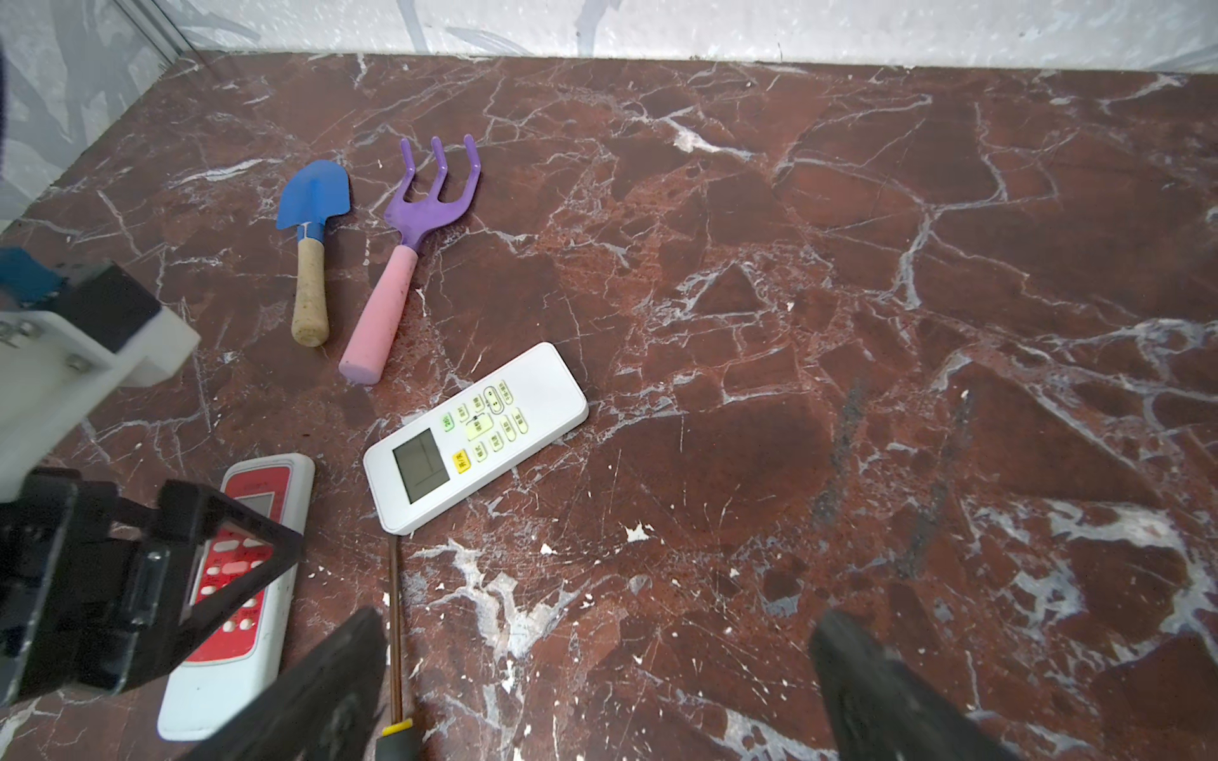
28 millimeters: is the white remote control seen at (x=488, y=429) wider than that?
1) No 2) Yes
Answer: 2
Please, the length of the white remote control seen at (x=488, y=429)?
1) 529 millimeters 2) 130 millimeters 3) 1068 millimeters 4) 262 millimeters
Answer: 2
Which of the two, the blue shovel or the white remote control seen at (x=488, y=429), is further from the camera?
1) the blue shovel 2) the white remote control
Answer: 1
